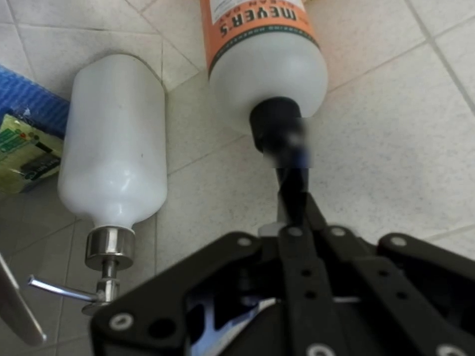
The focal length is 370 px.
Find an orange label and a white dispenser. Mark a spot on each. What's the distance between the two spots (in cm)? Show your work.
Orange label: at (261, 20), depth ≈ 19.0 cm
White dispenser: at (114, 141), depth ≈ 25.2 cm
Difference across the image ≈ 11.1 cm
Depth difference = 25.2 - 19.0 = 6.2 cm
Distance = √(difference across the image² + depth difference²) = √(11.1² + 6.2²) = 12.7 cm
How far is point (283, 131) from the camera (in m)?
0.178
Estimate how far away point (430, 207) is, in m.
0.175
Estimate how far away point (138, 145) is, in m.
0.259
